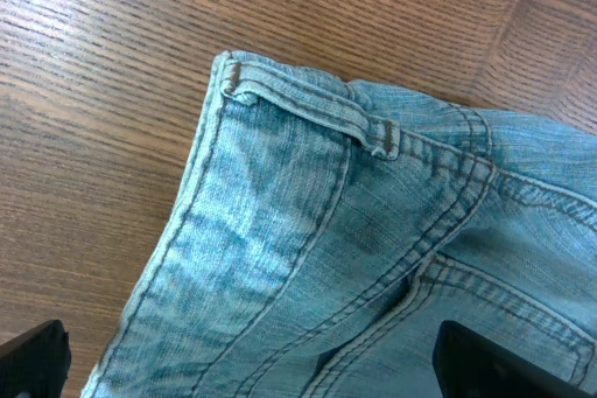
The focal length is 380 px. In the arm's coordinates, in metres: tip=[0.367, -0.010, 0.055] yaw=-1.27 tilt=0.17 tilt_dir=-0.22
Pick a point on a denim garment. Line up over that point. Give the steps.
Denim garment: at (390, 210)
Where the gripper would land: (243, 266)
Gap right in the picture ≈ 0.054 m
Gap up in the picture ≈ 0.018 m
Picture right, in the arm's axes = (cos(yaw), sin(yaw)) = (cos(-1.27), sin(-1.27)) = (0.296, -0.955)
Picture up, in the arm's axes = (-sin(yaw), cos(yaw)) = (0.955, 0.296)
Move = gap right * picture right + gap up * picture up = 0.054 * (0.296, -0.955) + 0.018 * (0.955, 0.296) = (0.033, -0.046) m
Target = tip + move = (0.367, -0.010) + (0.033, -0.046) = (0.400, -0.056) m
Length of the move = sqrt(0.033^2 + (-0.046)^2) = 0.057 m
Lined up to begin with (within 0.02 m)? 0.057 >= 0.02, so no
